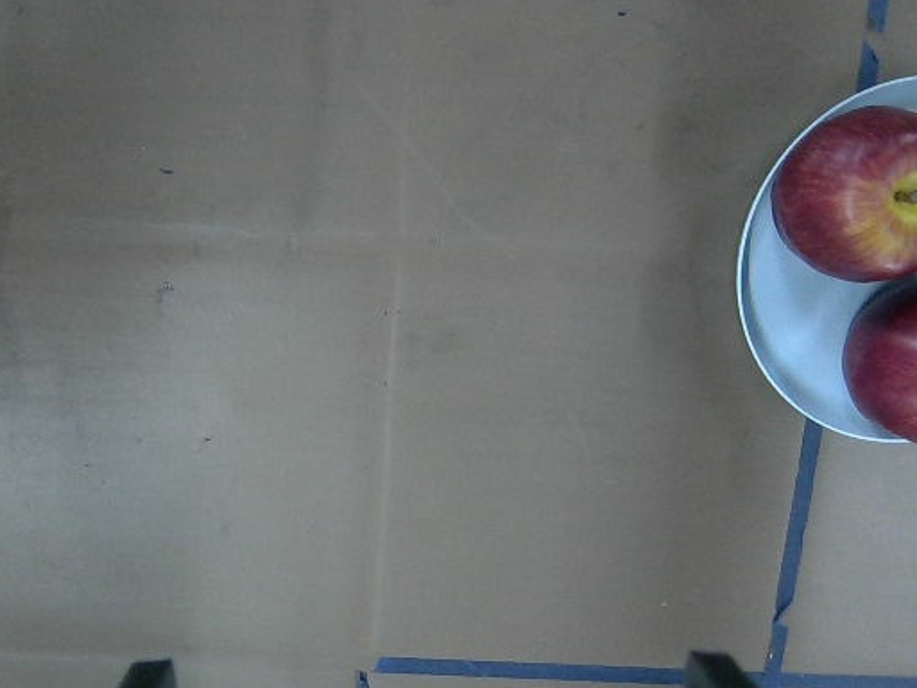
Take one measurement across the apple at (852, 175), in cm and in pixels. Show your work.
Actual size ≈ 7.5 cm
Edges: (852, 111), (852, 280)
Size in pixels = 280 - 111 = 169 px
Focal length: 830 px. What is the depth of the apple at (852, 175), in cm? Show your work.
Depth = focal length · actual size / size in pixels = 830 · 7.5 / 169 = 36.8 cm
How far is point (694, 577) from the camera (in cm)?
46.6
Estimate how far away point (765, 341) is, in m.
0.429
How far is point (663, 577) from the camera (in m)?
0.466
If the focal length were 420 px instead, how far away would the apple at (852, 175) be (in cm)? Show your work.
Depth = focal length · actual size / size in pixels = 420 · 7.5 / 169 = 18.6 cm
